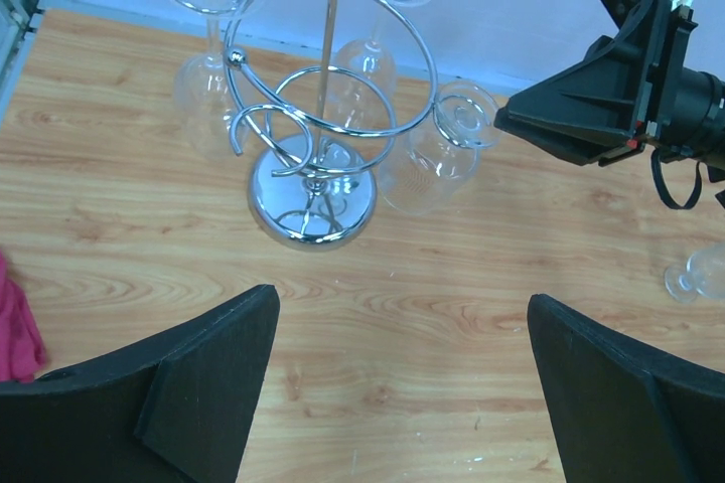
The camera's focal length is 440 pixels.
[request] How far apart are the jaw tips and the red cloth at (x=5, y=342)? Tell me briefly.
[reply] 0.403 m from the fingertips.
